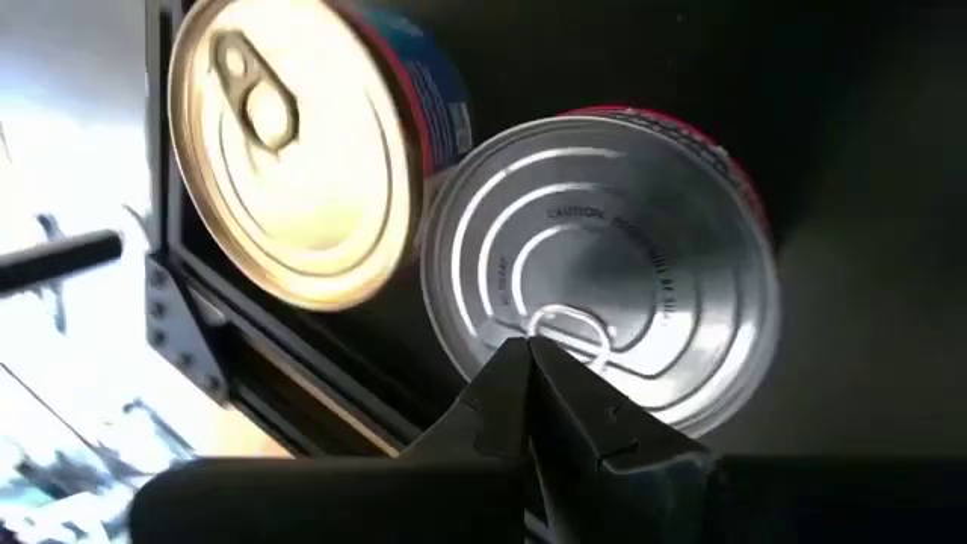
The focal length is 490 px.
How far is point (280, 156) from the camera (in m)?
0.130
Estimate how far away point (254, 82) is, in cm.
12.4
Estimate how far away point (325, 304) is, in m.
0.139
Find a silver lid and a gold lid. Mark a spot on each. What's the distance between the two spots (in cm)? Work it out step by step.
Silver lid: pixel (596, 250), depth ≈ 10.7 cm
Gold lid: pixel (290, 136), depth ≈ 12.6 cm
Offset across the image ≈ 8.0 cm
Depth offset = 12.6 - 10.7 = 1.9 cm
Distance = √(offset across the image² + depth offset²) = √(8.0² + 1.9²) = 8.2 cm
